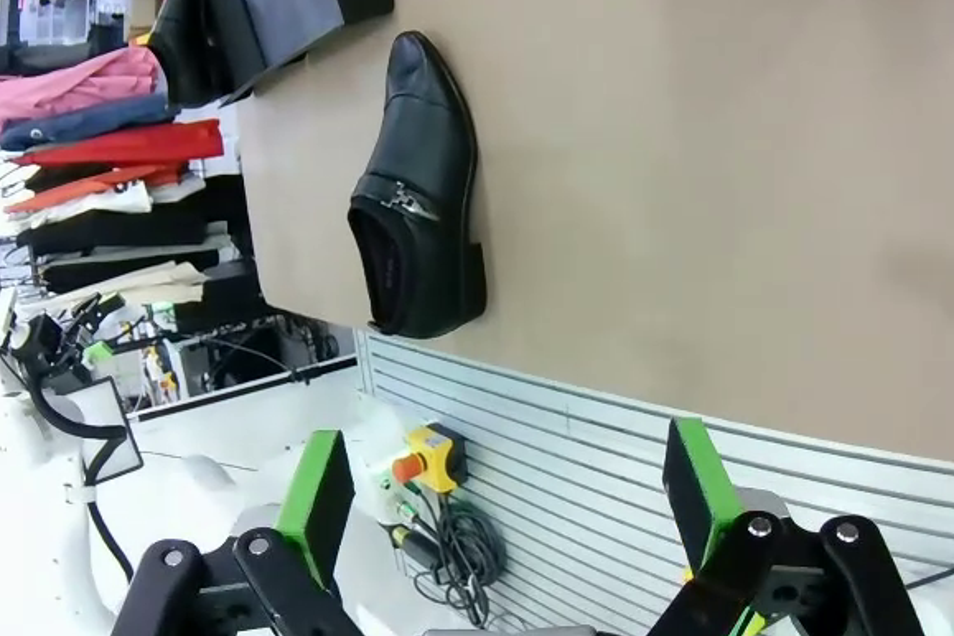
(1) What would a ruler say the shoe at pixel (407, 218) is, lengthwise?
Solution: 27 cm
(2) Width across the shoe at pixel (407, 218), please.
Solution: 10 cm
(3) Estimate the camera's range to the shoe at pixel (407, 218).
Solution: 48 cm
